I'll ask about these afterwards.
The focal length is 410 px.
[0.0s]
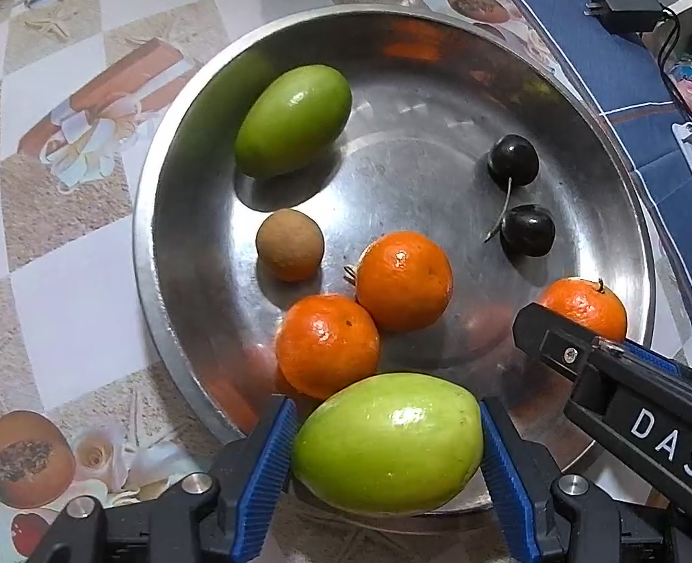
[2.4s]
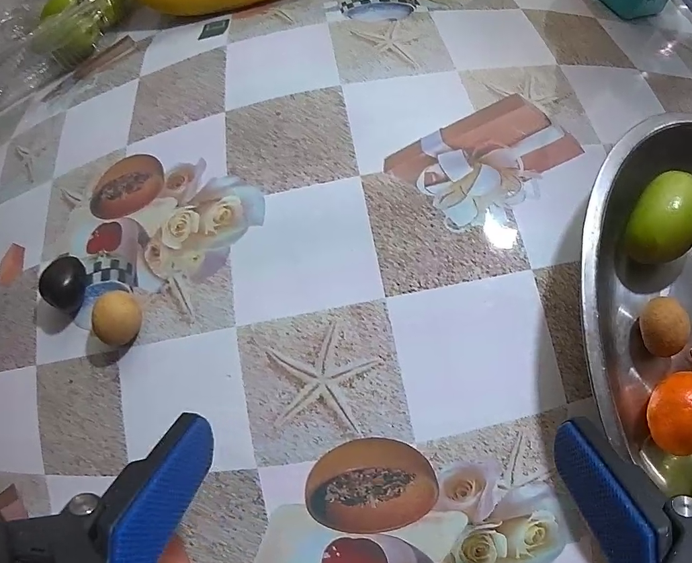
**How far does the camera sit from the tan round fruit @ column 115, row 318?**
Looks like 16.5 cm.

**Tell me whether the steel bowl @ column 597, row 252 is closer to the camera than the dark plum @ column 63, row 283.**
yep

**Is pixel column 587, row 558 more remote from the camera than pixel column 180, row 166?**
nope

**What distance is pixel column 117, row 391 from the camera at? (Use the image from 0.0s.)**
Roughly 13.8 cm.

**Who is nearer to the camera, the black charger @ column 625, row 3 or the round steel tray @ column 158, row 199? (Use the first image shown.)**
Closer: the round steel tray

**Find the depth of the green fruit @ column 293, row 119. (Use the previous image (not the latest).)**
Looks like 14.7 cm.

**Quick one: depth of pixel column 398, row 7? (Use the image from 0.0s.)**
17.5 cm.

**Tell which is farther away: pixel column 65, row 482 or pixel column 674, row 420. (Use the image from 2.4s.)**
Pixel column 65, row 482.

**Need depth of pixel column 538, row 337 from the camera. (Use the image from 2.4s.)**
Roughly 16.1 cm.

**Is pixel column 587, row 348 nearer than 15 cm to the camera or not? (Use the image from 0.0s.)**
yep

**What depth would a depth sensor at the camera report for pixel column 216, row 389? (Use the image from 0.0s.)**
Estimated at 12.1 cm.

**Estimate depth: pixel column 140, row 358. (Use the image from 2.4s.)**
I'd estimate 17.9 cm.

